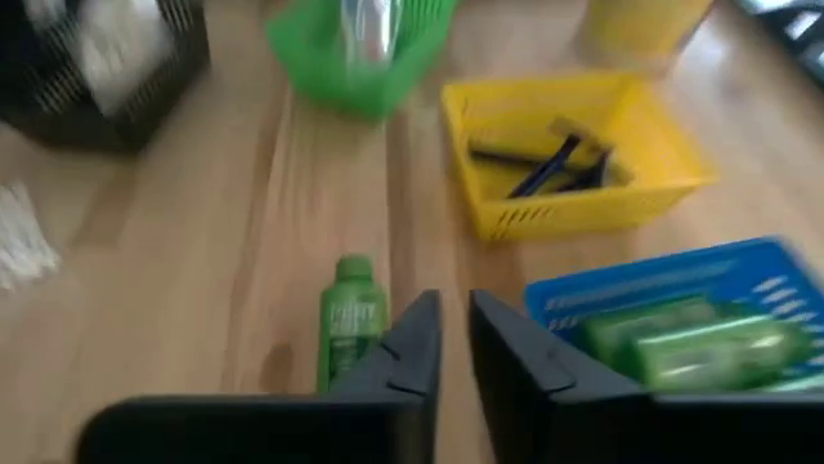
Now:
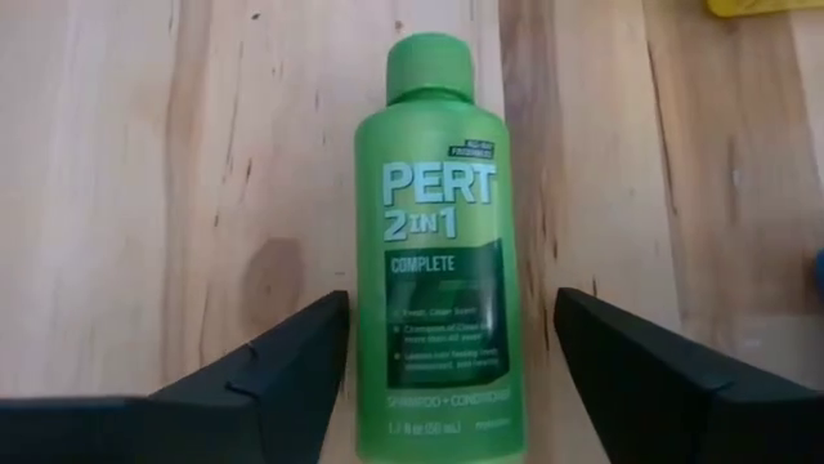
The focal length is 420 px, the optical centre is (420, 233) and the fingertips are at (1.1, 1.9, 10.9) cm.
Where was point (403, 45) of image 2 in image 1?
[343, 259]
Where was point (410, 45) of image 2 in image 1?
[346, 259]
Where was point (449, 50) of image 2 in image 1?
[360, 261]
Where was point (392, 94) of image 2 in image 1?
[338, 278]
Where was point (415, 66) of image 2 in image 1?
[348, 267]
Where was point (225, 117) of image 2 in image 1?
[261, 291]
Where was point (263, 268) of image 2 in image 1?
[273, 357]
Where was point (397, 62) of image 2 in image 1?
[340, 267]
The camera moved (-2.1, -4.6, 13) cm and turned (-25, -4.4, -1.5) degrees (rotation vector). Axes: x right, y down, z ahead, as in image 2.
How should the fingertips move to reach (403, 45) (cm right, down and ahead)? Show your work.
In image 1: (343, 259)
Lens distortion: small
Corrected for the turn = (343, 259) rotated by (25, 4.4, 1.5) degrees = (374, 67)
Parallax in x = 374 - 403 = -29 px
Pixels from centre = 374 - 420 = -46 px
Depth = (focal length * move right - pixels from centre * move ahead) / parallax = (420 * (-2.1) - (-46) * 13) / (-29) = (-882 - (-598)) / (-29) = -284 / (-29) = 9.8 cm
Right of the camera = (x - centre x) * depth / focal length = (403 - 420) * 9.8 / 420 = -0.4 cm
Down from the camera = (y - centre y) * depth / focal length = (45 - 233) * 9.8 / 420 = -4.4 cm
From the fingertips = (right, down, depth) - fingertips = (-0.4, -4.4, 9.8) - (1.1, 1.9, 10.9) = (-1.5, -6.3, -1.1) cm
Would the fingertips close on that exact spot? no
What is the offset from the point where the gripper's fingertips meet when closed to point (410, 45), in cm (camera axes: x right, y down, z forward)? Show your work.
In image 1: (346, 259)
Lens distortion: small
Corrected for the turn = (346, 259) rotated by (25, 4.4, 1.5) degrees = (377, 67)
Parallax in x = 377 - 410 = -33 px
Pixels from centre = 377 - 420 = -43 px
Depth = (focal length * move right - pixels from centre * move ahead) / parallax = (420 * (-2.1) - (-43) * 13) / (-33) = (-882 - (-559)) / (-33) = -323 / (-33) = 9.8 cm
Right of the camera = (x - centre x) * depth / focal length = (410 - 420) * 9.8 / 420 = -0.2 cm
Down from the camera = (y - centre y) * depth / focal length = (45 - 233) * 9.8 / 420 = -4.4 cm
From the fingertips = (right, down, depth) - fingertips = (-0.2, -4.4, 9.8) - (1.1, 1.9, 10.9) = (-1.3, -6.3, -1.1) cm
Would the fingertips close on that exact spot? no
